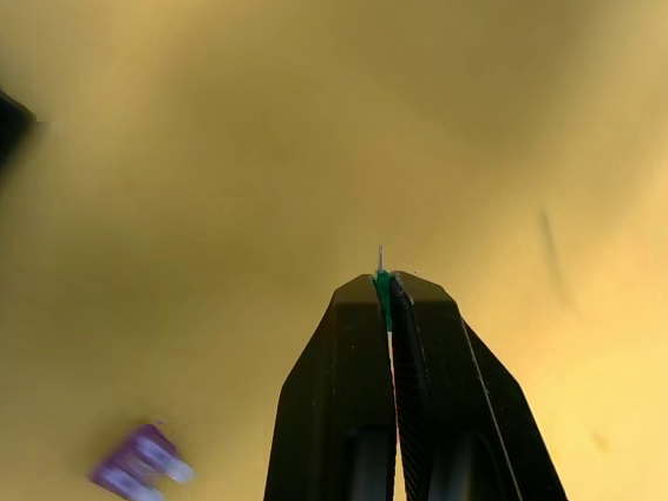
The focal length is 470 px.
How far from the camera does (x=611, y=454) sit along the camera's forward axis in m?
0.138

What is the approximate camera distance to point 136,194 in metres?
0.104

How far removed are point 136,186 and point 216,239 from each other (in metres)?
0.021

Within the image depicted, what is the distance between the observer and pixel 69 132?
100 mm

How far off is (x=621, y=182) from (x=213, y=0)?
0.116 metres

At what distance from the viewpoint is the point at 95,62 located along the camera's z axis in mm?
99

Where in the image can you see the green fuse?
(380,287)

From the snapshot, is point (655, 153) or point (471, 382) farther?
point (655, 153)

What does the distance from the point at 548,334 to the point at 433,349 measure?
78 millimetres

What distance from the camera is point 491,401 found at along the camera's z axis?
0.207 feet

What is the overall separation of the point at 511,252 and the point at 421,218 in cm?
2.8

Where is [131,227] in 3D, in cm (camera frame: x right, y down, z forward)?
(-4.6, -0.5, 10.5)

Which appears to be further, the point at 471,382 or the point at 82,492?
the point at 82,492

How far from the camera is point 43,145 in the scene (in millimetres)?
100

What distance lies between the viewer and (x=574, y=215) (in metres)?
0.126

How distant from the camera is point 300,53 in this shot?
0.348ft

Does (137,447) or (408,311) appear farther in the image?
(137,447)

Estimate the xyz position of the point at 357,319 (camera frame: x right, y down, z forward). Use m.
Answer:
(0.004, 0.011, 0.073)
